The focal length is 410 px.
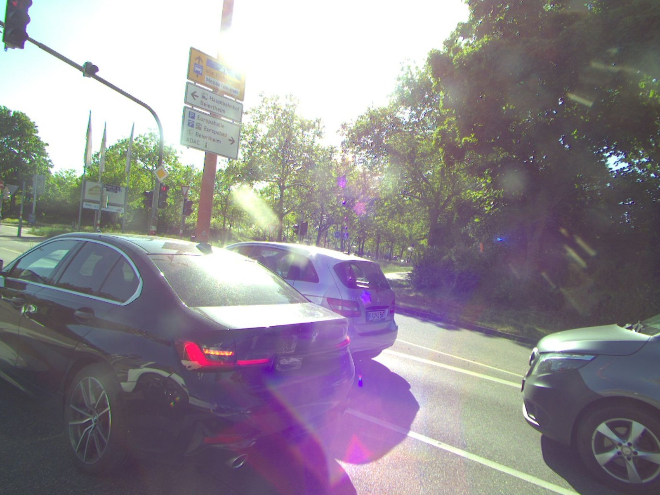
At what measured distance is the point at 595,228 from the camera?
49.6ft

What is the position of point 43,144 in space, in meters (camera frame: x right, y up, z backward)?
(-40.03, 13.76, -59.11)

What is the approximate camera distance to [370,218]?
31.6 meters

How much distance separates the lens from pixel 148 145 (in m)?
40.4

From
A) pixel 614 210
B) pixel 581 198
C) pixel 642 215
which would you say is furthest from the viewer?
pixel 614 210

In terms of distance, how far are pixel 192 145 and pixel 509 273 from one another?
39.4 feet

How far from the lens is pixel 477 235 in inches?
690

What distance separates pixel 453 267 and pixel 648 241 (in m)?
6.66

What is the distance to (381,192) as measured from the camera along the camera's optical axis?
1223 inches

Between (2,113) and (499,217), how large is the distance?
67.5 meters

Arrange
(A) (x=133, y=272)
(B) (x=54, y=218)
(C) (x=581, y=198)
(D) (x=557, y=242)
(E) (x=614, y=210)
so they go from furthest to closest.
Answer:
(B) (x=54, y=218)
(D) (x=557, y=242)
(E) (x=614, y=210)
(C) (x=581, y=198)
(A) (x=133, y=272)

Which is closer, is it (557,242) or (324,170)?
(557,242)

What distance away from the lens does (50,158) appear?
59.8 meters

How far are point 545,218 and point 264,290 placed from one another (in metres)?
12.0

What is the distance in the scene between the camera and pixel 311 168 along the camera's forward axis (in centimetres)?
3379

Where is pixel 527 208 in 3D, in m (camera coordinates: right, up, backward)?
(6.39, 1.19, -12.92)

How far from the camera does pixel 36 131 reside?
5978 centimetres

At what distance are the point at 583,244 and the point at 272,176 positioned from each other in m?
24.8

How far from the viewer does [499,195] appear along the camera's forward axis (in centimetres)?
1292

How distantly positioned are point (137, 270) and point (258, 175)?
3169cm

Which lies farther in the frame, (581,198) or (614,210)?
(614,210)

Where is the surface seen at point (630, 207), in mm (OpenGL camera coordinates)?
(10635, 1372, -14022)

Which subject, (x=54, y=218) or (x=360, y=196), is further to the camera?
(x=54, y=218)
